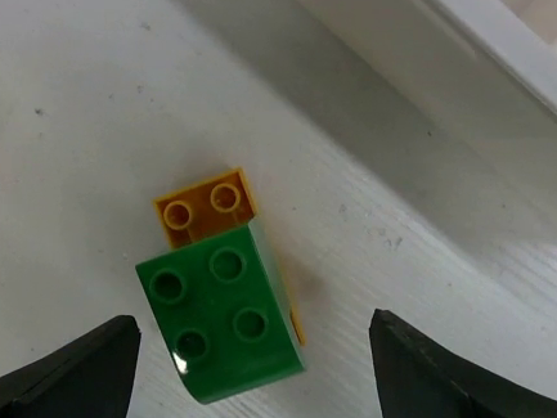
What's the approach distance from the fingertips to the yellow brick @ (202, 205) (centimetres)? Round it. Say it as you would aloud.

Four centimetres.

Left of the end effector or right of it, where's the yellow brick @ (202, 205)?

Left.

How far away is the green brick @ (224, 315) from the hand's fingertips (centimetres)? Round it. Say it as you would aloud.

Two centimetres.

